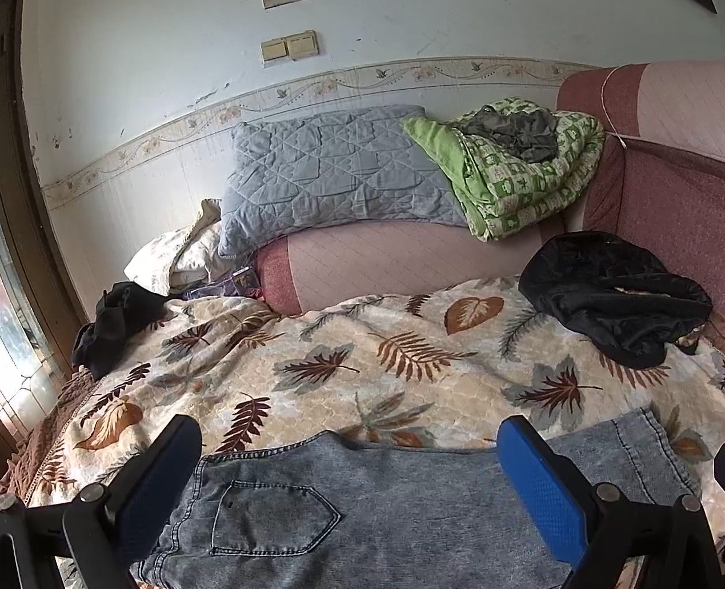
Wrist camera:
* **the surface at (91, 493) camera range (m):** 0.056
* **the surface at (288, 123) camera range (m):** 0.878
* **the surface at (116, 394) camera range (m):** 0.577
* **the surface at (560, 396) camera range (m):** 0.427
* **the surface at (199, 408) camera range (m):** 0.508
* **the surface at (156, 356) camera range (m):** 0.702
